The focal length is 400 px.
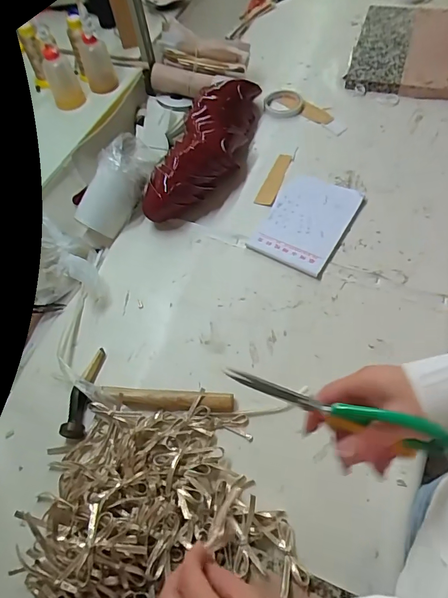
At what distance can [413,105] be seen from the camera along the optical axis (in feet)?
3.07

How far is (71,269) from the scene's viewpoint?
70.8cm

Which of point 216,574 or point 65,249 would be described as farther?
point 65,249

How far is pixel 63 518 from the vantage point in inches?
20.21

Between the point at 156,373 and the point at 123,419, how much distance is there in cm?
8.8

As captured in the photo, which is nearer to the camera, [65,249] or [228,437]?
[228,437]

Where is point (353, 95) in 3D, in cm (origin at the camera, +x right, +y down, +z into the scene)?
(31.7, -49.9, 98.2)

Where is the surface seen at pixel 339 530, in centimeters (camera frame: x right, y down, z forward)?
(14.7, 29.3, 50.7)

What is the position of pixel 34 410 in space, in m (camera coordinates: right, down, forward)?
(-0.291, 0.171, 0.614)

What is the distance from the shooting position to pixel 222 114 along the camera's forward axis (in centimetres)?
85.3

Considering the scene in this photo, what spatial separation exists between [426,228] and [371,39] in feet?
2.18

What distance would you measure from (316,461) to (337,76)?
94.9 centimetres

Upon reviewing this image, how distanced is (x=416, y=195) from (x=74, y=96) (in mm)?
777

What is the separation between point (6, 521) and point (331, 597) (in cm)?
41.9

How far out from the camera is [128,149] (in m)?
0.84

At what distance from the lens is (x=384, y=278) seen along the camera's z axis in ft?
2.26

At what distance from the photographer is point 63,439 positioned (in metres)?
0.58

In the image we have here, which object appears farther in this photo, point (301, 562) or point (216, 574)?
point (301, 562)

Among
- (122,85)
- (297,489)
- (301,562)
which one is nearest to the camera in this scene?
(301,562)

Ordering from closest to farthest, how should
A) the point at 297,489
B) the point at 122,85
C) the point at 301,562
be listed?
1. the point at 301,562
2. the point at 297,489
3. the point at 122,85

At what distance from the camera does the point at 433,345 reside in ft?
1.99

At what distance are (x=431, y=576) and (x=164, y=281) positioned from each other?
0.55 metres

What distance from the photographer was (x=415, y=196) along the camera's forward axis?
2.556 feet
